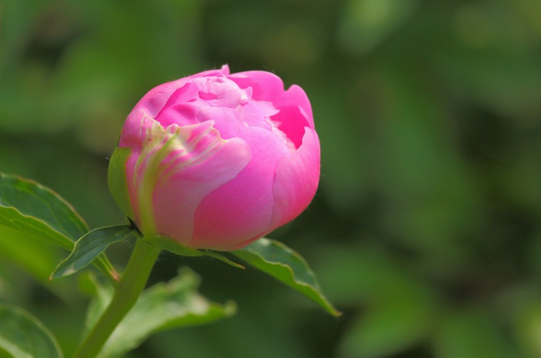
The camera sees the pink and white petal seen at (242, 197) at a depth of 11.2 in.
The depth of the blurred leaf shape seen at (286, 269) is 12.5 in.
Going straight from the green sepal seen at (187, 250) to pixel (162, 201) covers 0.6 in.
The pink petal seen at (195, 178) sits 11.1 in from the camera.
The peony bud seen at (217, 158) lies at a distance from pixel (201, 209) of about 0.6 in.
